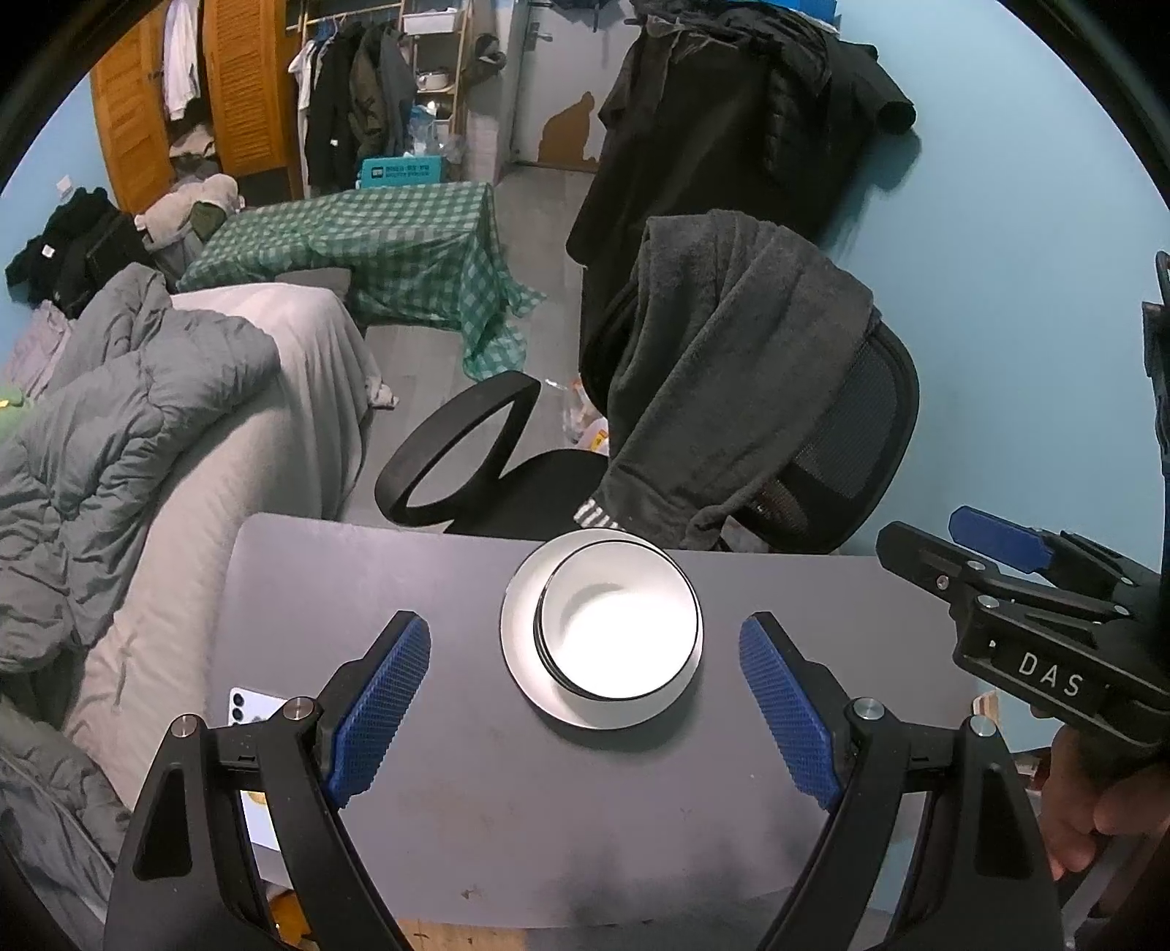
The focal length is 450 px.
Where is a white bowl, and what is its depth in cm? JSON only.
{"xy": [622, 633], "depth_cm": 27.4}
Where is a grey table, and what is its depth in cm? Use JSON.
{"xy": [365, 577], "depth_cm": 35.4}
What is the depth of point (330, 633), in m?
0.324
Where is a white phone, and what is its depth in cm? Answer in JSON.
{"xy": [252, 709], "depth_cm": 27.0}
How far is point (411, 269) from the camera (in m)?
1.157
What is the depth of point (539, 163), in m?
2.071
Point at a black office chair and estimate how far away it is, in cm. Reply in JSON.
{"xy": [818, 438], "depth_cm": 48.3}
